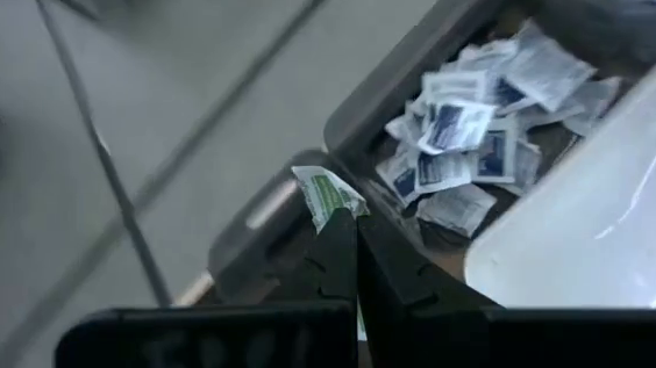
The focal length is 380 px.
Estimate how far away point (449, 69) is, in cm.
30.8
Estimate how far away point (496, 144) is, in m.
0.283
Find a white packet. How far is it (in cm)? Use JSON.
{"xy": [456, 208], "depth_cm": 30.0}
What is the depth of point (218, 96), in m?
1.745
